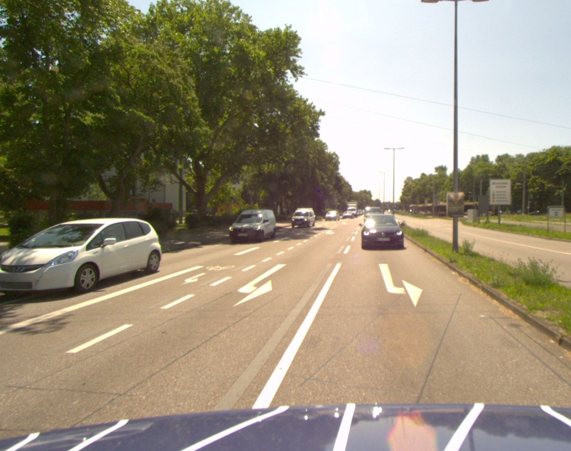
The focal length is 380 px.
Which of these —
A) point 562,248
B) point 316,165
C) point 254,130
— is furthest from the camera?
point 316,165

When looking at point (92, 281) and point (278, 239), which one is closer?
point (92, 281)

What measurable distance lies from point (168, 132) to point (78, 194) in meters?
7.56

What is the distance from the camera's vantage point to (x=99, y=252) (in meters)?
9.14

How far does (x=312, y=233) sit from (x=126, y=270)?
1885 centimetres

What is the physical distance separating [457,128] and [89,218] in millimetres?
18281

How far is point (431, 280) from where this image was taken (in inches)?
335

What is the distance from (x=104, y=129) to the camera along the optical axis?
18358mm

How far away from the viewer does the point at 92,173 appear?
18.3 m

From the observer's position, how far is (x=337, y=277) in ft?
31.9

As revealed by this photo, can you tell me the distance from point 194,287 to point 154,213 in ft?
60.0

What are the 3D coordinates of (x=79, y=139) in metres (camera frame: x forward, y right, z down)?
(17.71, -8.41, -3.66)

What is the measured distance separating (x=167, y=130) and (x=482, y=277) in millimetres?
20670

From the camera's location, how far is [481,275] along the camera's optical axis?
8130 millimetres

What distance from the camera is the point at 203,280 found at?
10.2 m

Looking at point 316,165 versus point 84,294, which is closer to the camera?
point 84,294

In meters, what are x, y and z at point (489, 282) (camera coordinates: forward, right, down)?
(6.56, 3.84, 1.08)

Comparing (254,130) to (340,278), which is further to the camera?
(254,130)

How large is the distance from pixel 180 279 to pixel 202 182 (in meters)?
25.8

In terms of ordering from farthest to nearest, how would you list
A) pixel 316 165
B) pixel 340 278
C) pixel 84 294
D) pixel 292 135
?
pixel 316 165 > pixel 292 135 > pixel 340 278 > pixel 84 294

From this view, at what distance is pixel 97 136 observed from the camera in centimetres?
1811

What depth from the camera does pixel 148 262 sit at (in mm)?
10797

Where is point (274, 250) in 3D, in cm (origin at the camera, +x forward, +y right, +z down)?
(1729, -33, 109)
